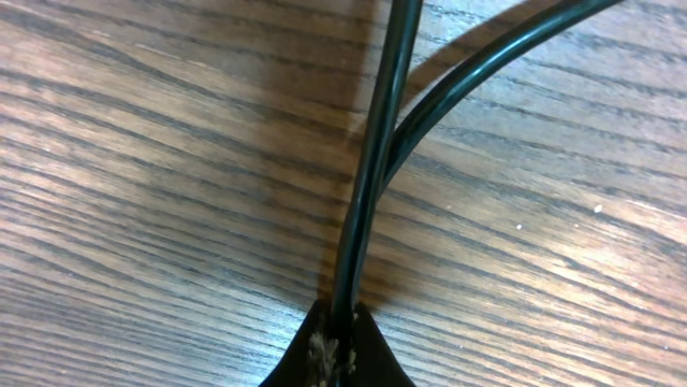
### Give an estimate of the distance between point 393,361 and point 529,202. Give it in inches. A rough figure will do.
2

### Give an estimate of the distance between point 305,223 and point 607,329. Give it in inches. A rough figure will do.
4

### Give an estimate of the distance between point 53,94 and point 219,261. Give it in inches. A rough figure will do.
2

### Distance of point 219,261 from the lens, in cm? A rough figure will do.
9

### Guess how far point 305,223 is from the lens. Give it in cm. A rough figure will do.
9

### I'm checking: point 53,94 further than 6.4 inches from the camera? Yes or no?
No.

